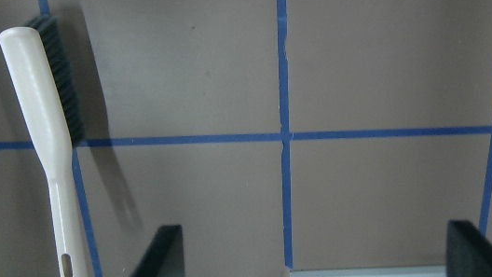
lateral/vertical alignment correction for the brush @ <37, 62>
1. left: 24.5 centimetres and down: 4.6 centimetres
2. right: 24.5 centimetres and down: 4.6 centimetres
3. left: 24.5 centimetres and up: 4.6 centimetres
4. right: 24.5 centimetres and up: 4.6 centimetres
3. left: 24.5 centimetres and up: 4.6 centimetres
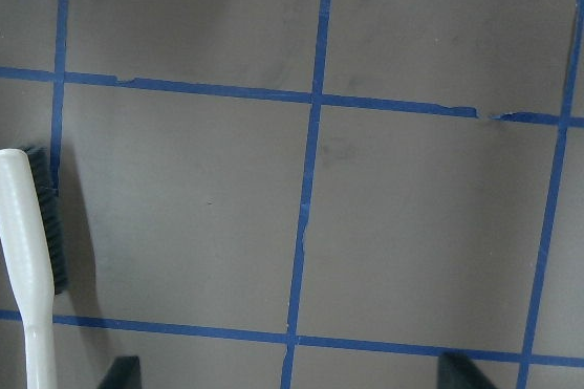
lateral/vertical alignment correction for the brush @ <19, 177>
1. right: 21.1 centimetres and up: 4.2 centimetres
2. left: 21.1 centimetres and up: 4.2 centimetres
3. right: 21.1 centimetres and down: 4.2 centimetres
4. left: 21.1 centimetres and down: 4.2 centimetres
2. left: 21.1 centimetres and up: 4.2 centimetres
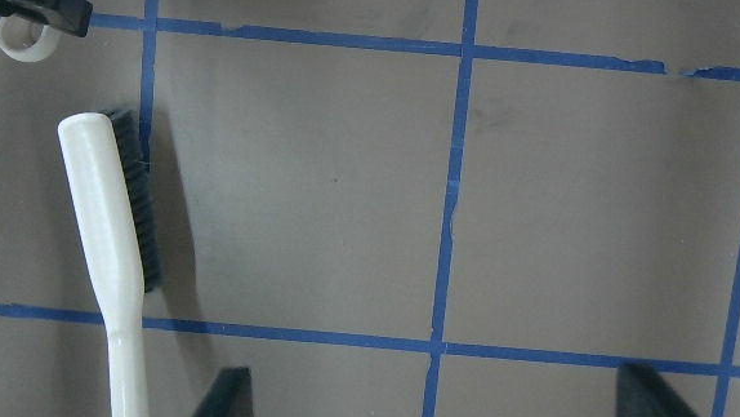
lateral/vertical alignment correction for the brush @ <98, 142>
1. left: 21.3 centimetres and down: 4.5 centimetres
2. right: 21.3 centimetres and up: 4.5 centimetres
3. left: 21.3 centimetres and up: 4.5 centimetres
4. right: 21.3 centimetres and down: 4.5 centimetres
3. left: 21.3 centimetres and up: 4.5 centimetres
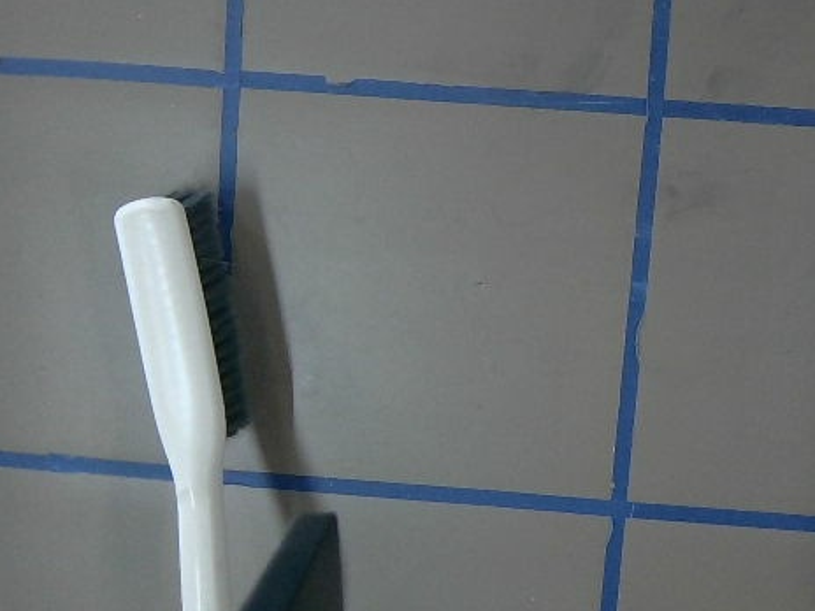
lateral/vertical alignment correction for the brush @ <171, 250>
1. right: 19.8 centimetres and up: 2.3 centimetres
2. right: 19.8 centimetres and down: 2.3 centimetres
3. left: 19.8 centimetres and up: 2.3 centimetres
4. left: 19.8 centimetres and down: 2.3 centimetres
3. left: 19.8 centimetres and up: 2.3 centimetres
